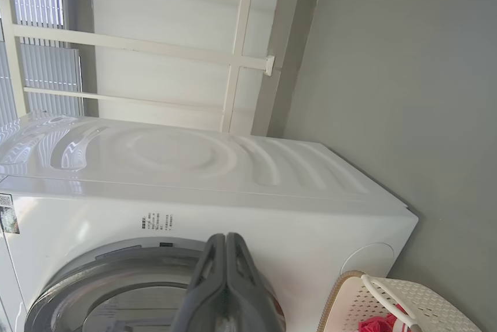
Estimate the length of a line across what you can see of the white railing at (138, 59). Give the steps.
Physical size ≈ 92.8 cm
Edge pixels: (7, 59), (273, 59)
Apparent size = 273 - 7 = 266 px
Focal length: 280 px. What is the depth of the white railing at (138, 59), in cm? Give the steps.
Distance = focal length × physical size / apparent size = 280 × 92.8 / 266 = 97.7 cm
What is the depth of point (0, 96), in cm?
109.0
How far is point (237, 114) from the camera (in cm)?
120.3
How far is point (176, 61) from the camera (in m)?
1.079
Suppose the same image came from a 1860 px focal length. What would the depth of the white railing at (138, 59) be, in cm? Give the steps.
Distance = focal length × physical size / apparent size = 1860 × 92.8 / 266 = 648.9 cm
